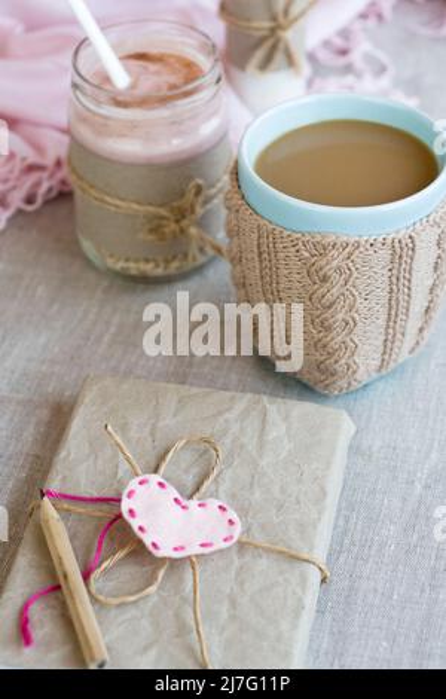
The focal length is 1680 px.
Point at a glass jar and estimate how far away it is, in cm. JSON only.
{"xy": [150, 158], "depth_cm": 80.3}
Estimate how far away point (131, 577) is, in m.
0.685
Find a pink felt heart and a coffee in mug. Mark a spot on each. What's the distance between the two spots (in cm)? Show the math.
Pink felt heart: pixel (177, 519), depth ≈ 69.6 cm
Coffee in mug: pixel (348, 164), depth ≈ 75.5 cm
Difference across the image ≈ 17.1 cm
Depth difference = 75.5 - 69.6 = 5.9 cm
Total distance = √(difference across the image² + depth difference²) = √(17.1² + 5.9²) = 18.1 cm
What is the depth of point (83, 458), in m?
0.731
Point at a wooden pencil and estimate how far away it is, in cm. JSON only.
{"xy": [73, 588], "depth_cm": 67.4}
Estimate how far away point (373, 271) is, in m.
0.724
